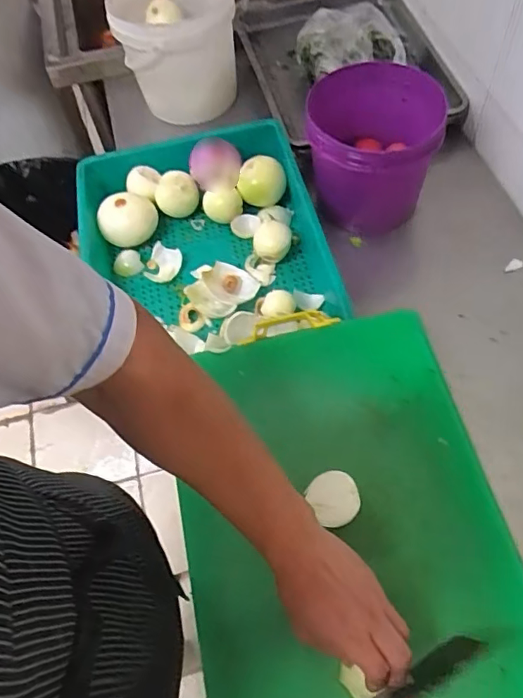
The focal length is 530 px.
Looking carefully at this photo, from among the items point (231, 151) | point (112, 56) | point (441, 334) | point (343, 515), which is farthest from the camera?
point (112, 56)

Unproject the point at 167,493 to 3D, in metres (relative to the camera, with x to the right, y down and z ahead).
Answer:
(-0.264, 0.408, 1.497)

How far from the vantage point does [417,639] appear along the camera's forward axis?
1.750ft

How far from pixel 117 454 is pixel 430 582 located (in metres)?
1.200

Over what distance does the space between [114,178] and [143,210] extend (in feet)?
0.282

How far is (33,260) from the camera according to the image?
13.68 inches

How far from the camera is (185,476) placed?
457 mm

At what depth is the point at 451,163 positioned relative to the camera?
1.001 m

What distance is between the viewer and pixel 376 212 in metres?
0.930

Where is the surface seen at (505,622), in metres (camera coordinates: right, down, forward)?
(0.251, 0.282, 0.524)

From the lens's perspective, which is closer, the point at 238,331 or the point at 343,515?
the point at 343,515

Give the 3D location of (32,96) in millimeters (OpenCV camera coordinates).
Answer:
(-562, -620, 1374)

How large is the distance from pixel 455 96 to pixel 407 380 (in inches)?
24.29

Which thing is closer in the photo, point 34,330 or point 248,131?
point 34,330

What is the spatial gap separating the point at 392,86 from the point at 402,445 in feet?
1.919

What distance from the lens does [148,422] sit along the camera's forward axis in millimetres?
429

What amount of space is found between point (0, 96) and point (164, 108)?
0.536 meters

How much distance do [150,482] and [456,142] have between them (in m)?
1.136

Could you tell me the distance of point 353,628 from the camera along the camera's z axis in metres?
0.446

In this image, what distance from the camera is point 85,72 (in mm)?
1154

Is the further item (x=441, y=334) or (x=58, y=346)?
(x=441, y=334)

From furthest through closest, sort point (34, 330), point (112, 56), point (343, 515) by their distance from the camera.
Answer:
point (112, 56), point (343, 515), point (34, 330)

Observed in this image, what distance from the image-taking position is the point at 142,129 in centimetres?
115.5
